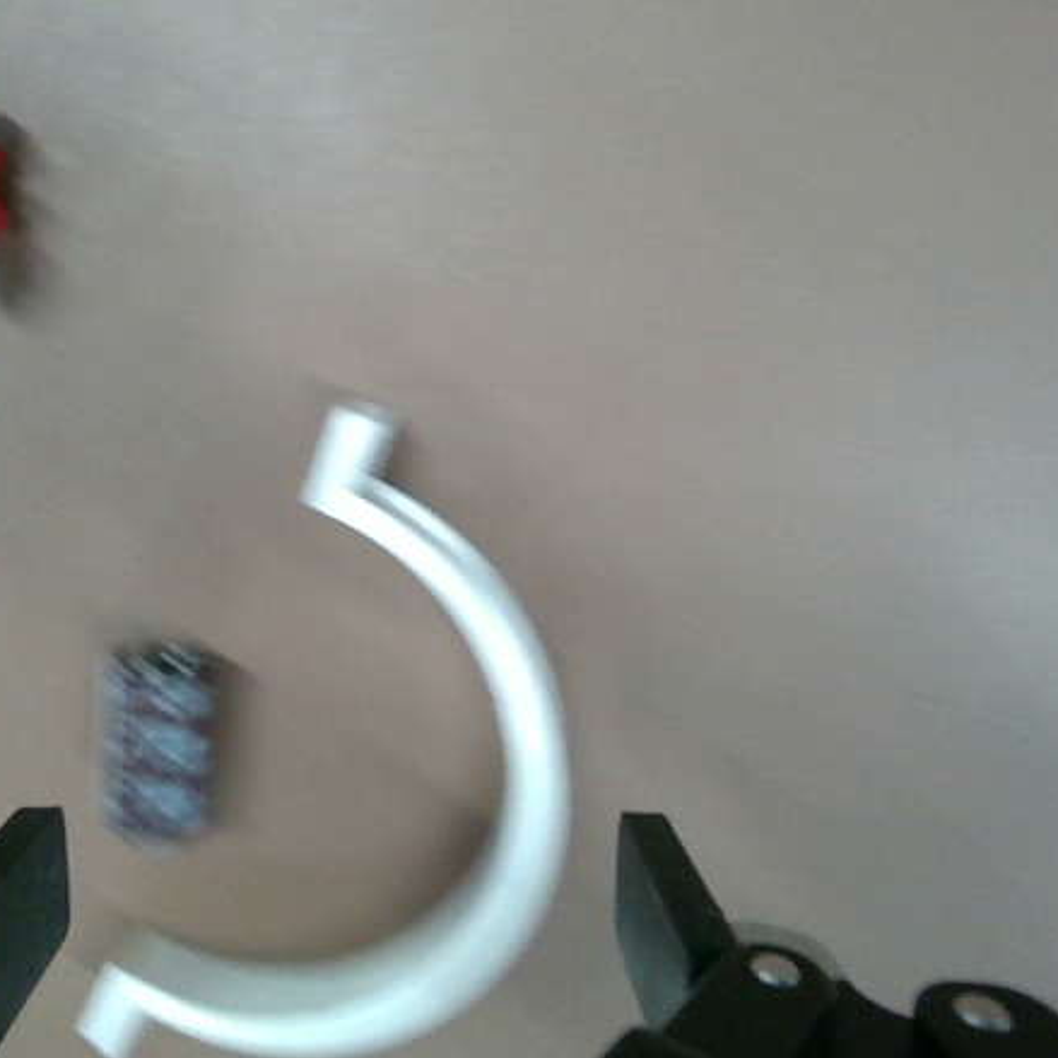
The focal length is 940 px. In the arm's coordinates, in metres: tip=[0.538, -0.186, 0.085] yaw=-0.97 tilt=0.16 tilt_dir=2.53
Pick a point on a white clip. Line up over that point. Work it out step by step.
White clip: at (514, 719)
Going straight down, the gripper lands at: (415, 686)
Error right in the image: about 0.027 m
Error up in the image: about 0.001 m
Image right, in the arm's axes = (cos(yaw), sin(yaw)) = (cos(-0.97), sin(-0.97)) = (0.565, -0.825)
Image up, in the arm's axes = (-sin(yaw), cos(yaw)) = (0.825, 0.565)
Move = error right * image right + error up * image up = 0.027 * (0.565, -0.825) + 0.001 * (0.825, 0.565) = (0.016, -0.022) m
New position = tip + move = (0.538, -0.186) + (0.016, -0.022) = (0.554, -0.208) m
Length of the move = sqrt(0.016^2 + (-0.022)^2) = 0.027 m
Lined up before moving (within 0.02 m)? 0.027 >= 0.02, so no
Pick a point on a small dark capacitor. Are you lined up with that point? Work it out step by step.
Small dark capacitor: at (165, 743)
Going straight down, the gripper lands at: (415, 686)
Error right in the image: about -0.061 m
Error up in the image: about -0.008 m
Image right, in the arm's axes = (cos(yaw), sin(yaw)) = (cos(-0.97), sin(-0.97)) = (0.565, -0.825)
Image up, in the arm's axes = (-sin(yaw), cos(yaw)) = (0.825, 0.565)
Move = error right * image right + error up * image up = -0.061 * (0.565, -0.825) + (-0.008) * (0.825, 0.565) = (-0.041, 0.046) m
New position = tip + move = (0.538, -0.186) + (-0.041, 0.046) = (0.497, -0.140) m
Length of the move = sqrt((-0.041)^2 + 0.046^2) = 0.062 m
Lined up (within 0.02 m)? 0.062 >= 0.02, so no
